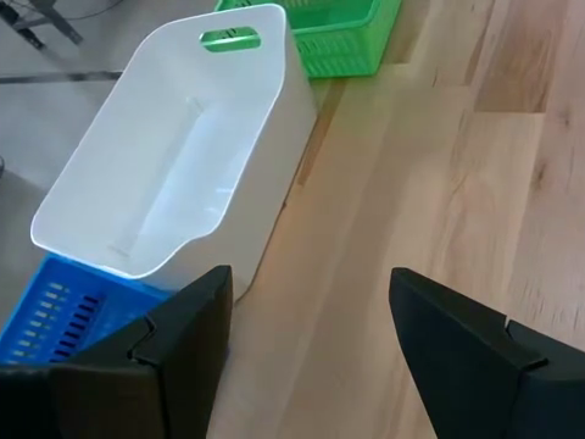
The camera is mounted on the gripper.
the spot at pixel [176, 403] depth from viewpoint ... 65 mm
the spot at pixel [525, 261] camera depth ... 203 mm
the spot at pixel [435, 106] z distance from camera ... 270 mm
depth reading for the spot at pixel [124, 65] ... 2447 mm
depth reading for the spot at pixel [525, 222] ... 212 mm
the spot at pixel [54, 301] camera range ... 280 mm
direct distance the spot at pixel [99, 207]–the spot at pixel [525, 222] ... 283 mm
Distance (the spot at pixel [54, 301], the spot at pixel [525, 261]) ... 305 mm
